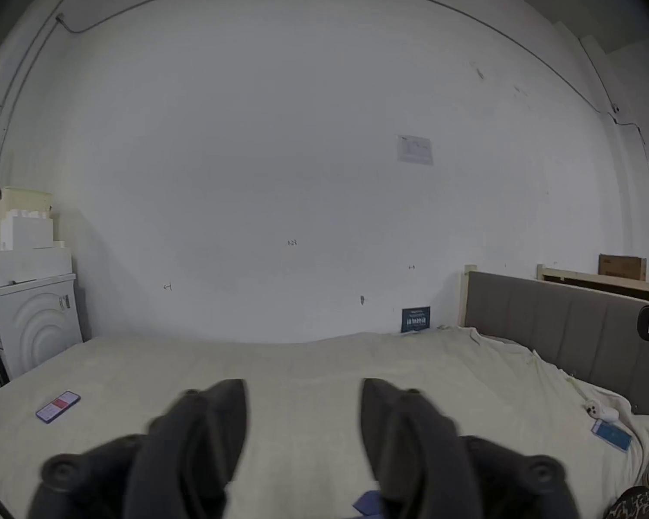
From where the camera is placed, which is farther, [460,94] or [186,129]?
[460,94]

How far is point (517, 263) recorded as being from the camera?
1368 millimetres

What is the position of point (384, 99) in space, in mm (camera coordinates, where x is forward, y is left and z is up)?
(1191, -356, 908)

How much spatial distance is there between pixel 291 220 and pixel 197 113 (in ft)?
2.592

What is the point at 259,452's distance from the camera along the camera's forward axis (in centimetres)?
39.5

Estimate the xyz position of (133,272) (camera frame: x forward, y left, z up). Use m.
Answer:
(1.027, 1.002, -0.053)

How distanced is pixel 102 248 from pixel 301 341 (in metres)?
1.238

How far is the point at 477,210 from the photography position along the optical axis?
130.2cm

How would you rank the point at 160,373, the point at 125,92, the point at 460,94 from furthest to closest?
the point at 460,94 > the point at 125,92 > the point at 160,373

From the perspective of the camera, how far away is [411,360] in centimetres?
83.7

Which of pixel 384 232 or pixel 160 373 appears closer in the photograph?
pixel 160 373

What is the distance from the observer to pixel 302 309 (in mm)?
1164

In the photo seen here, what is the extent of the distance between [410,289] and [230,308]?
3.032ft

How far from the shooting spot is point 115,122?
0.954 meters

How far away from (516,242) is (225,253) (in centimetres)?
181.3

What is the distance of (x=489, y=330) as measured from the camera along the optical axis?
0.969m

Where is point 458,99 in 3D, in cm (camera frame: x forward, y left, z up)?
(127.0, -91.4, 107.4)

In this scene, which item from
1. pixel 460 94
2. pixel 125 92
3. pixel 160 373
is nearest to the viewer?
pixel 160 373

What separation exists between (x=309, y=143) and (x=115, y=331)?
1.491 metres

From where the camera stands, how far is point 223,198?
1090mm

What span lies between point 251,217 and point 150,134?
78.2 cm

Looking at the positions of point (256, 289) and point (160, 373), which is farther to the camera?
point (256, 289)

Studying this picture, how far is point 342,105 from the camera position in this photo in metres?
1.156
